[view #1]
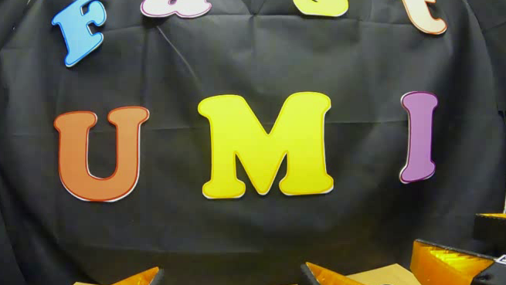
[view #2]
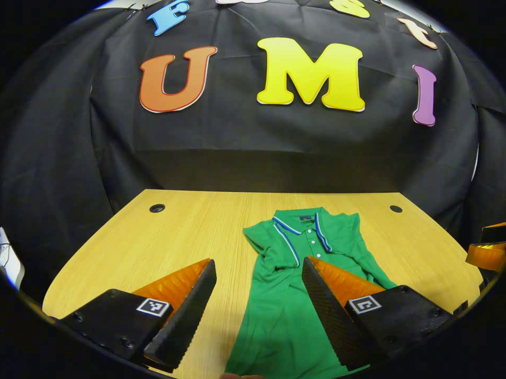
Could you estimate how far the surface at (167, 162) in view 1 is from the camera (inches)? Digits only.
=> 22.4
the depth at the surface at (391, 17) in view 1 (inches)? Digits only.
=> 24.9
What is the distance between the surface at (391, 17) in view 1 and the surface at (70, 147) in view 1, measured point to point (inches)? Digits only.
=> 42.1
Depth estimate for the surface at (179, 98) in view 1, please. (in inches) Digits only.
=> 22.5
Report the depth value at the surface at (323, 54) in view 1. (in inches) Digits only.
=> 24.1
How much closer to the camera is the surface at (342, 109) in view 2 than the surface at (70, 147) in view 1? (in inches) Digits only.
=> 5.9
